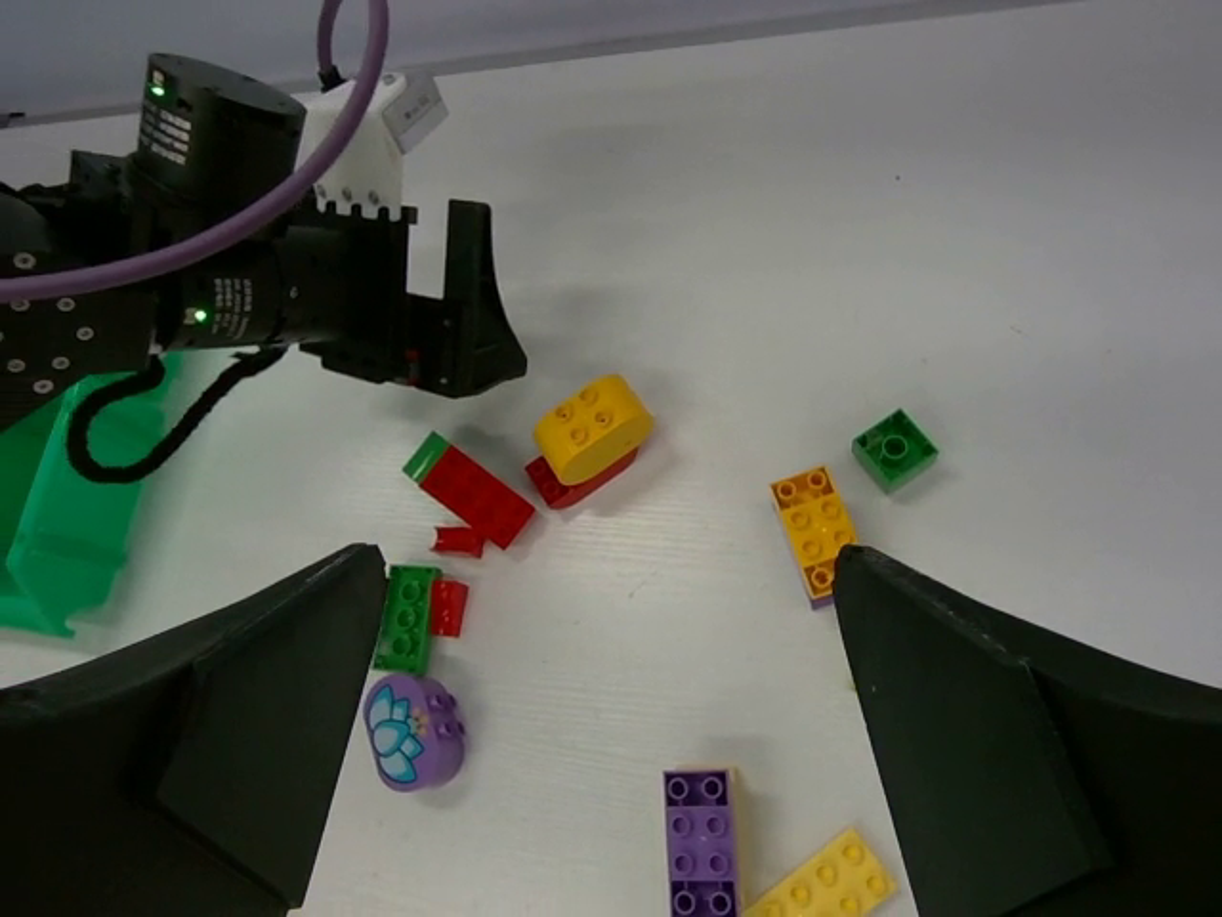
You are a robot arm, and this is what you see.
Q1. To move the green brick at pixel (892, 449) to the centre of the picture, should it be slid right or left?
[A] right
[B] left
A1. [B]

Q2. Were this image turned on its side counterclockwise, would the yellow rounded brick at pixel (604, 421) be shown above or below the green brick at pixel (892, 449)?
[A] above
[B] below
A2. [B]

